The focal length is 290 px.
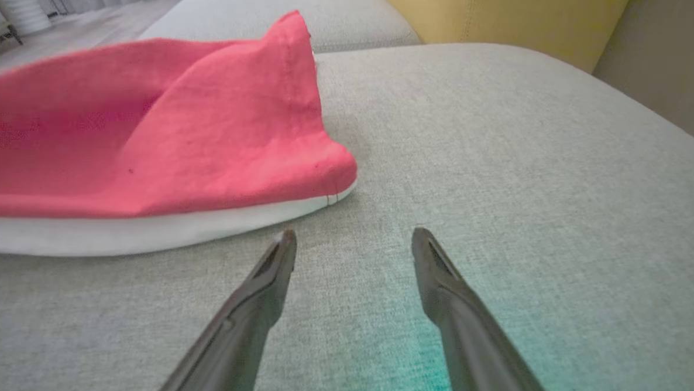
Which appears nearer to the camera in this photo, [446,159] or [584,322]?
[584,322]

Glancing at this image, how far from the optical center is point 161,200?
0.388 ft

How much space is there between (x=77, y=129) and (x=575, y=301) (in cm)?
25.3

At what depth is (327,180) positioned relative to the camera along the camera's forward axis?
132 mm

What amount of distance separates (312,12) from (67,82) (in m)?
0.49

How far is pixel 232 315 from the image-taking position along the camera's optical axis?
72 millimetres

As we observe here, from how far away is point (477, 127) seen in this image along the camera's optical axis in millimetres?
203

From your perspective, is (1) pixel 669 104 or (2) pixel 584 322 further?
(1) pixel 669 104

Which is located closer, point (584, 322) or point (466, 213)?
point (584, 322)

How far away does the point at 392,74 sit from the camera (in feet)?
0.90

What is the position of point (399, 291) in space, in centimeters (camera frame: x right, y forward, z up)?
(2.2, 11.9, -4.0)

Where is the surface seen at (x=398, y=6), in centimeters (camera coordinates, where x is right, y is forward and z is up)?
(11.6, 66.7, 42.1)

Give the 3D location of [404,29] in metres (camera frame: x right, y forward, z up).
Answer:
(0.104, 0.541, 0.302)

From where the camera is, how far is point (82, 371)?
0.328 ft

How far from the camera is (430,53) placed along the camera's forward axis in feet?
1.11

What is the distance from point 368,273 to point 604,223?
0.13 metres

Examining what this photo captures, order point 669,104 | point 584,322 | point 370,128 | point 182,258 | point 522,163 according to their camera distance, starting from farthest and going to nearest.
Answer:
point 669,104
point 370,128
point 522,163
point 182,258
point 584,322

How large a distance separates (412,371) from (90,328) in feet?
0.42

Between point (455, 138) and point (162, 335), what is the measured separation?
192mm

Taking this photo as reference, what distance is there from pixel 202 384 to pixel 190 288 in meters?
0.07

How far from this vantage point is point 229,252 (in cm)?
13.3

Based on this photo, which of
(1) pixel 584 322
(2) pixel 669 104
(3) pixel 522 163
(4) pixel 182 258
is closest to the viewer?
(1) pixel 584 322

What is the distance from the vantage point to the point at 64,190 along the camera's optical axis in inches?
5.17
